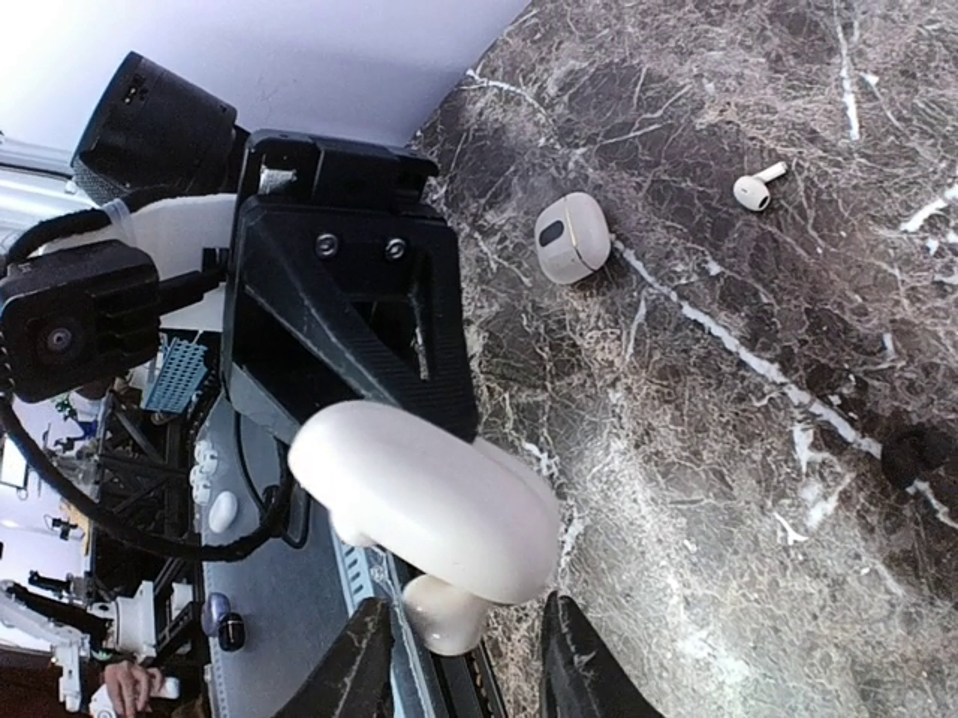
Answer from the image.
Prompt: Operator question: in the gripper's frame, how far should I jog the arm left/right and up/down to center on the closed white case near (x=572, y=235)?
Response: 0.058 metres right and 0.032 metres up

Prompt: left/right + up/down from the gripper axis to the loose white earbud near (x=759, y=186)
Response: 0.140 metres right and 0.073 metres up

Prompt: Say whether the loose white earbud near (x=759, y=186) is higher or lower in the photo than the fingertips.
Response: higher

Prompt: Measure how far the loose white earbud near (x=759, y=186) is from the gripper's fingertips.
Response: approx. 0.227 metres

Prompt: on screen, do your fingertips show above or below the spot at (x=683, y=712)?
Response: above

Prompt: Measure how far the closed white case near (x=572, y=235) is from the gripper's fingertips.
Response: approx. 0.223 metres

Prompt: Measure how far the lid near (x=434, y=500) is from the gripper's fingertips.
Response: approx. 0.034 metres

